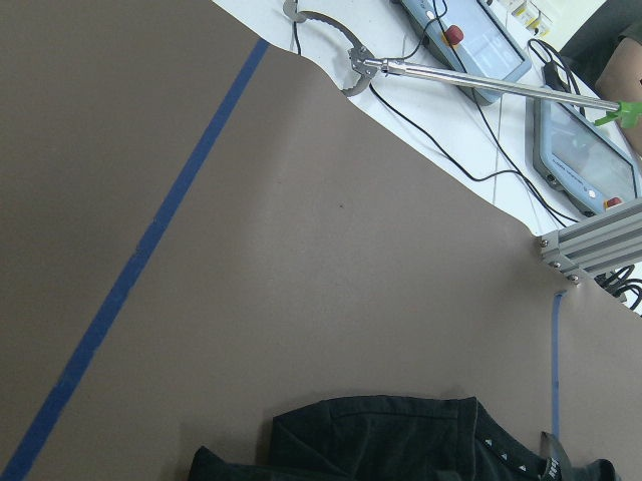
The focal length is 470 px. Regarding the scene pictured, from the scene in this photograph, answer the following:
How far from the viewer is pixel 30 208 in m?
0.27

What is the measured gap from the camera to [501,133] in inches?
31.35

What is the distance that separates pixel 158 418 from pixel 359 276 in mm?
183

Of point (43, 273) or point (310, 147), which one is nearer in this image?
point (43, 273)

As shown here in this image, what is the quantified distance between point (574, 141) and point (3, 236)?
0.93 m

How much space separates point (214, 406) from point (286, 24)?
1.641 ft

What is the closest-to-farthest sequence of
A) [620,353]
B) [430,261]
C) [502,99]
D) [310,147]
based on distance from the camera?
[310,147] → [430,261] → [620,353] → [502,99]

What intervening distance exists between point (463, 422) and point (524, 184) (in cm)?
51.8

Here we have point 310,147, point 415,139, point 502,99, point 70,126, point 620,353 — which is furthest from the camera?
point 502,99

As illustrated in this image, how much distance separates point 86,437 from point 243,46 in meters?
0.32

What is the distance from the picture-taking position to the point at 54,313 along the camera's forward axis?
25.3 centimetres

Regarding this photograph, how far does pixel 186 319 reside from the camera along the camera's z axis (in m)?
0.29

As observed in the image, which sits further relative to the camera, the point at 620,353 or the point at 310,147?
the point at 620,353

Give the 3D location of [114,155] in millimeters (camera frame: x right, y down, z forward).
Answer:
(-134, -57, 303)

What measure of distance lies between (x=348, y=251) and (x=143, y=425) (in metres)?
0.20

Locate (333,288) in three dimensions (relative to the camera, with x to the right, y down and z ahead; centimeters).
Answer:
(0.9, 3.5, 35.9)

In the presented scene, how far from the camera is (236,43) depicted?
15.60 inches

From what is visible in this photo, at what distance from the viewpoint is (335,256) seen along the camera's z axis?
37.2 centimetres

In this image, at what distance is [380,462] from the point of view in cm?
32.7

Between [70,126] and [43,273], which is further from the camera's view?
[70,126]

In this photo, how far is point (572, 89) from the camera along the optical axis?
100.3cm

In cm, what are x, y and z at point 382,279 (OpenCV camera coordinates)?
(5.1, 3.0, 39.0)

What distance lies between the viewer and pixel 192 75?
359 millimetres
